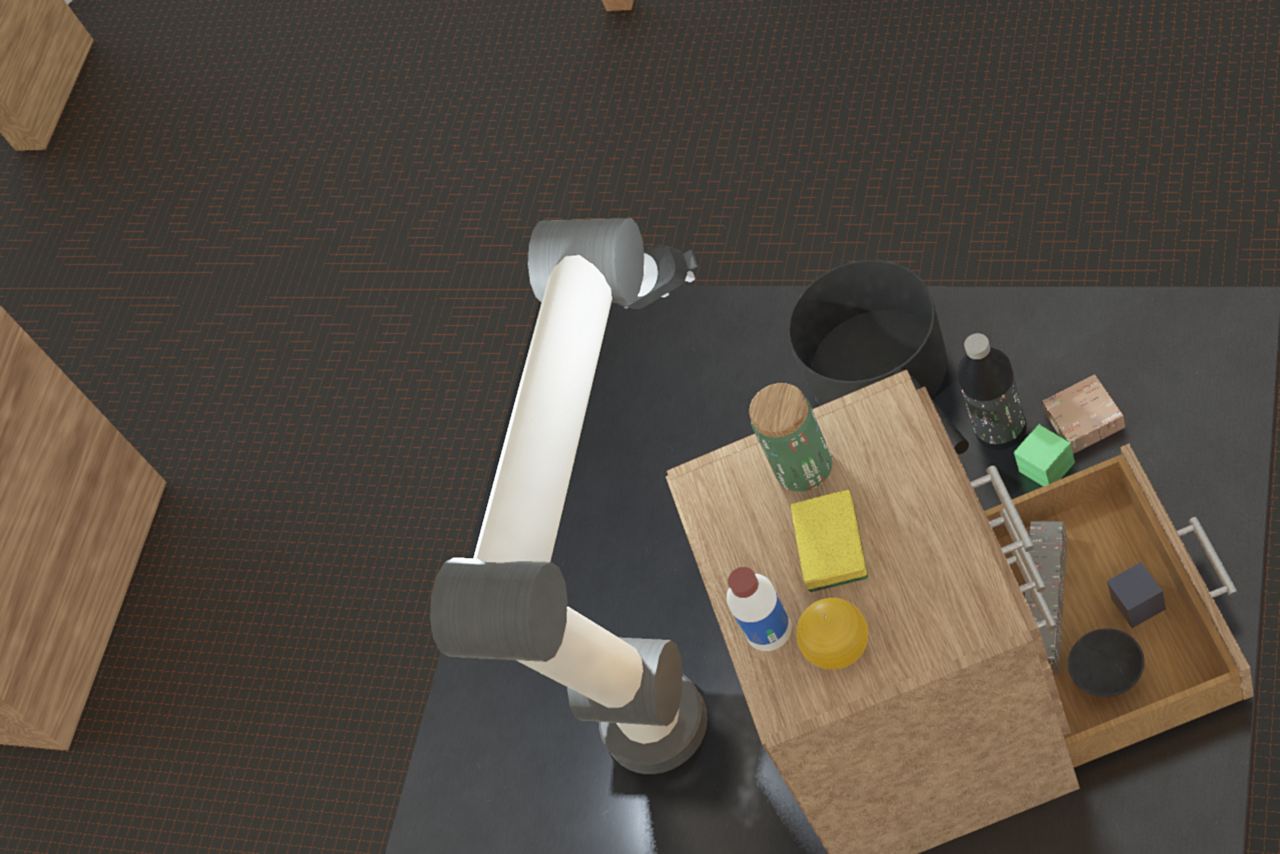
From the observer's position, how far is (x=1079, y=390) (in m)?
2.708

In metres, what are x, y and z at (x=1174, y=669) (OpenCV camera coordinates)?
(0.641, 0.291, 2.480)

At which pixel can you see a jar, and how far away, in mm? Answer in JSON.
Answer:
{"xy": [790, 437], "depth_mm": 2220}

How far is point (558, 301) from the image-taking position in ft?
8.053

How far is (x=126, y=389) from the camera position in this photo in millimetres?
4576

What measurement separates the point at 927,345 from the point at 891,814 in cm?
66.4

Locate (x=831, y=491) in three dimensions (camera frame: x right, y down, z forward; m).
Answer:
(0.213, 0.072, 2.302)

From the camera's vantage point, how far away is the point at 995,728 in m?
2.268

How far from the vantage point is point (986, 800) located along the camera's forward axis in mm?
2407

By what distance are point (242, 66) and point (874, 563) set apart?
3222 mm

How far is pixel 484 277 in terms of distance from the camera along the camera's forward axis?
444.1cm

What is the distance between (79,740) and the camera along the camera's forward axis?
410.5 cm

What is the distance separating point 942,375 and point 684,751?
0.630 m

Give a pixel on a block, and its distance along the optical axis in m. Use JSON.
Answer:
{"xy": [1044, 456], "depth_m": 2.647}

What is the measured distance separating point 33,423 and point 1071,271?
2021mm

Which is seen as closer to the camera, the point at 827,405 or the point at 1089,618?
the point at 827,405

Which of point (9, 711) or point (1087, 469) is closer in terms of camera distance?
point (1087, 469)

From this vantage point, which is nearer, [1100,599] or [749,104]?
[1100,599]

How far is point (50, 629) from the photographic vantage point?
13.232 ft
